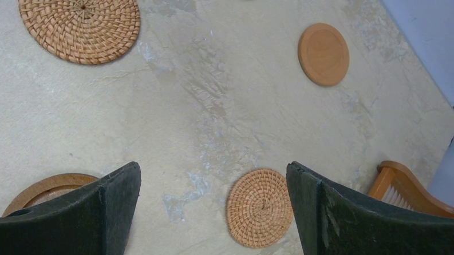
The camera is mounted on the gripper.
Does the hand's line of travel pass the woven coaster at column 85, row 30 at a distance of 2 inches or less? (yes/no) No.
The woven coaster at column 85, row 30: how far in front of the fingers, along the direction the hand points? Around 6 inches forward.
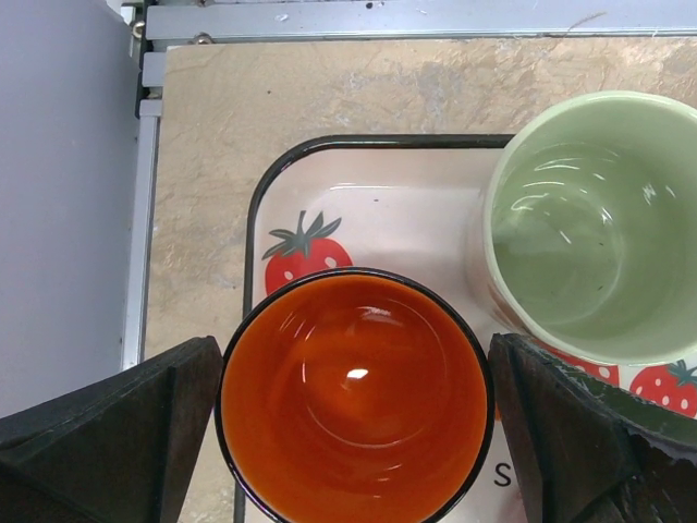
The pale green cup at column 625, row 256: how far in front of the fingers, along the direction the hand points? Around 3 inches forward.
